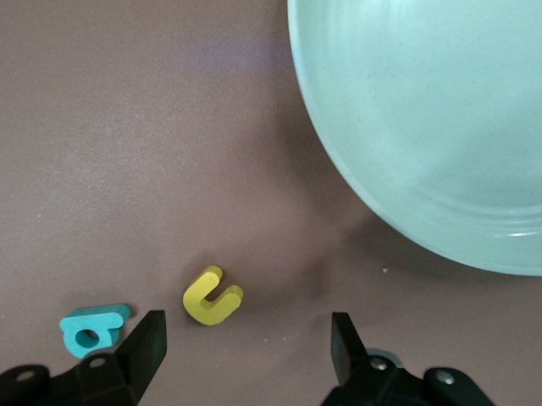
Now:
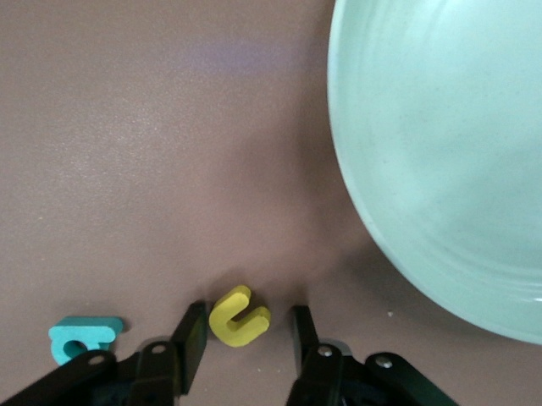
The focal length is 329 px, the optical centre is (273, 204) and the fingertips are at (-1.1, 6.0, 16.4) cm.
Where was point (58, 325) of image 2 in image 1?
[68, 316]
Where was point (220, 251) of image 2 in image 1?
[216, 234]
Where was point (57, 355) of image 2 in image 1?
[70, 346]
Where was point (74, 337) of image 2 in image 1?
[84, 326]
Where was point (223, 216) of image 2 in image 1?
[216, 202]
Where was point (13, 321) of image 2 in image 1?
[25, 318]
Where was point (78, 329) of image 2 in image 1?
[87, 318]
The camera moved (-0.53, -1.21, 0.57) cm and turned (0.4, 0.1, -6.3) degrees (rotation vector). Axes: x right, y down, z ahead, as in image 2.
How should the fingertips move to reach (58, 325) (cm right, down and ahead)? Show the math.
Same point in image 1: (68, 316)
Lens distortion: small
With the camera's turn undone = (68, 316) rotated by (-0.4, -0.1, 6.3) degrees = (56, 295)
Shift in y = 295 - 325 = -30 px
Pixels from centre = 295 - 204 = 91 px
Depth = (focal length * move down - pixels from centre * move ahead) / shift = (329 * (-1.21) - 91 * 0.57) / (-30) = (-398.09 - 51.87) / (-30) = -449.96 / (-30) = 15.0 cm
Right of the camera = (x - centre x) * depth / focal length = (58 - 273) * 15.0 / 329 = -9.8 cm
Down from the camera = (y - centre y) * depth / focal length = (325 - 204) * 15.0 / 329 = 5.5 cm
Offset = (right, down, depth) - fingertips = (-9.8, 5.5, 15.0) - (-1.1, 6.0, 16.4) = (-8.7, -0.5, -1.4) cm
Between the fingers? no
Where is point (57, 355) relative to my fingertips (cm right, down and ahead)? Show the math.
Same point in image 1: (70, 346)
Lens distortion: small
With the camera's turn undone = (70, 346) rotated by (-0.4, -0.1, 6.3) degrees = (54, 326)
Shift in y = 326 - 355 = -29 px
Pixels from centre = 326 - 204 = 122 px
Depth = (focal length * move down - pixels from centre * move ahead) / shift = (329 * (-1.21) - 122 * 0.57) / (-29) = (-398.09 - 69.54) / (-29) = -467.63 / (-29) = 16.1 cm
Right of the camera ~ -10.7 cm
Down from the camera ~ 7.5 cm
Offset = (right, down, depth) - fingertips = (-10.7, 7.5, 16.1) - (-1.1, 6.0, 16.4) = (-9.6, 1.5, -0.3) cm
Between the fingers? no
